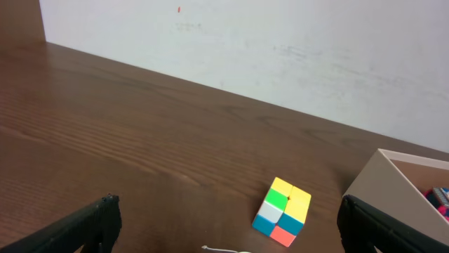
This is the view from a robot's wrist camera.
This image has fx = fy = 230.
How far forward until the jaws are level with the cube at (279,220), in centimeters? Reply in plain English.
The approach depth from the fingertips to the cube at (279,220) is about 11.6 cm.

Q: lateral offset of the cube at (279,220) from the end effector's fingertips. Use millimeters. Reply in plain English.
The lateral offset of the cube at (279,220) from the gripper fingertips is 62 mm right.

